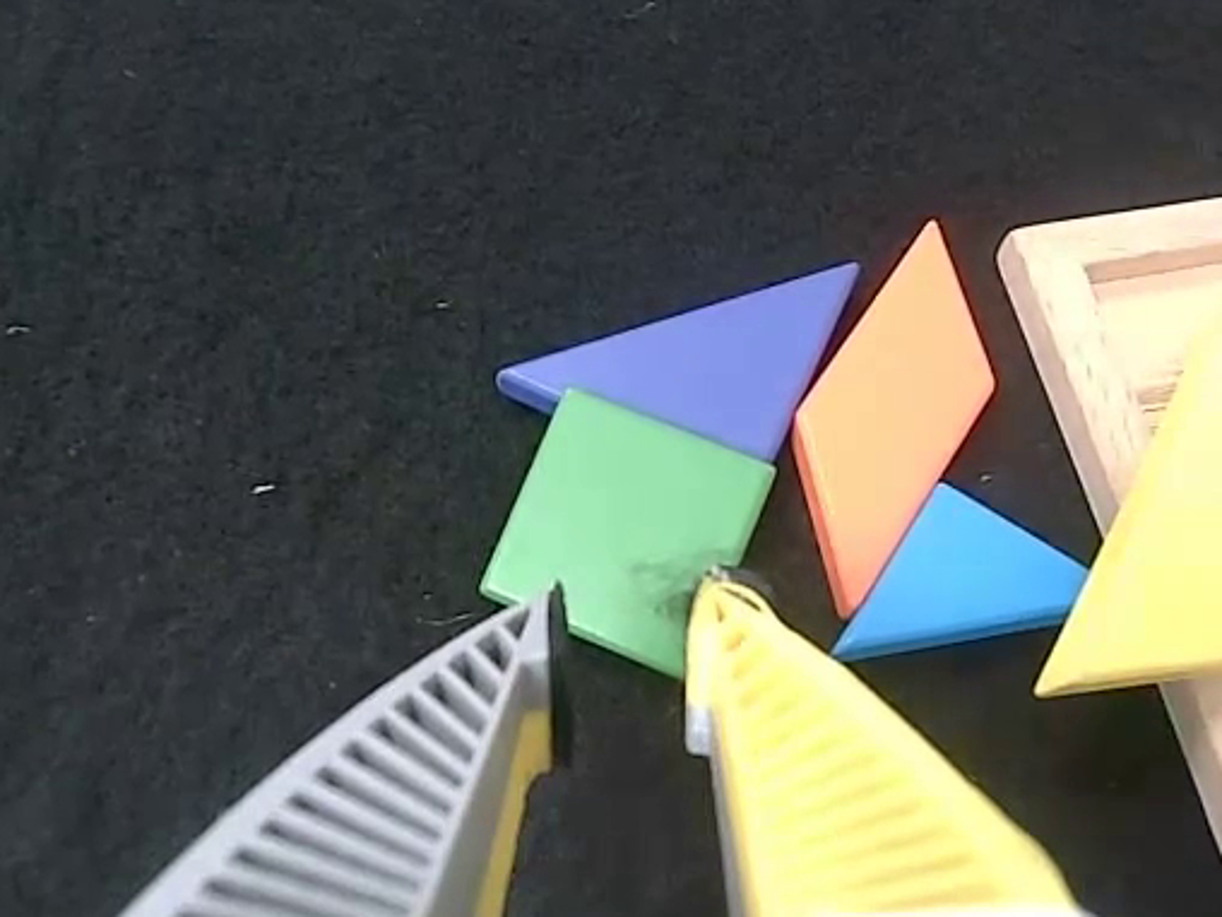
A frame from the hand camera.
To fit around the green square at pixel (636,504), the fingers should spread 3.0 centimeters.
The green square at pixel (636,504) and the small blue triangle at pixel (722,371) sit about 3.0 centimeters from each other.
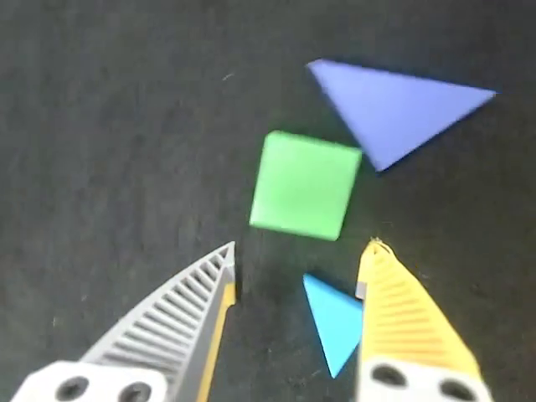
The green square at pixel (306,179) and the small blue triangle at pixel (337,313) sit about 5.8 centimeters from each other.
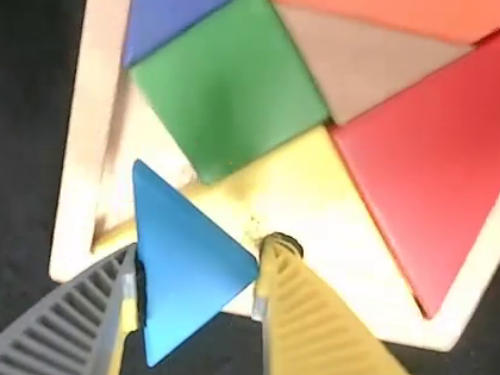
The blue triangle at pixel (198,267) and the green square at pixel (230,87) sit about 4.3 centimeters from each other.
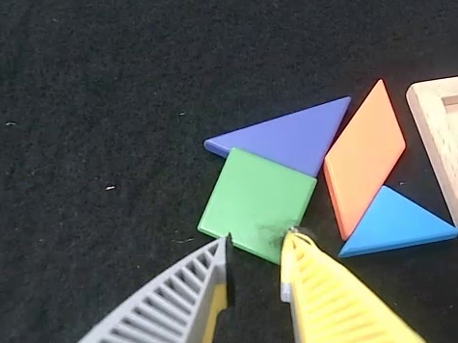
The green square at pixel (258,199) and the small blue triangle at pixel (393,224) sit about 5.1 centimeters from each other.
